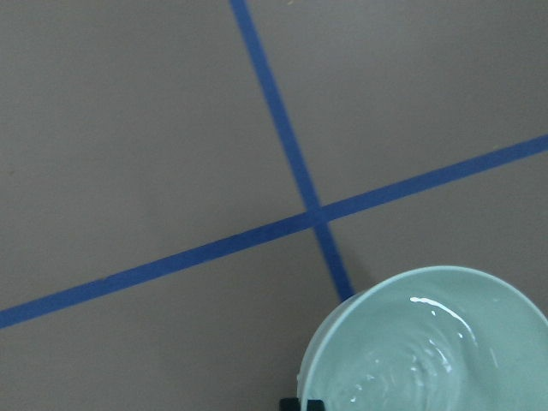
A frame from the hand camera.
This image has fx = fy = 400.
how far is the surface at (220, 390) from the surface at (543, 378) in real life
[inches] Somewhere around 6.7 in.
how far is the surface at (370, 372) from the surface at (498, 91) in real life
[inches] Somewhere around 7.6 in.
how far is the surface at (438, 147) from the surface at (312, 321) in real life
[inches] Somewhere around 5.3 in.
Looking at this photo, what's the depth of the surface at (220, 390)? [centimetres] The surface at (220, 390) sits about 23.6 cm away.
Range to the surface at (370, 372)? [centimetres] Looks like 21.4 cm.
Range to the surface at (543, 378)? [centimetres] 19.1 cm from the camera.
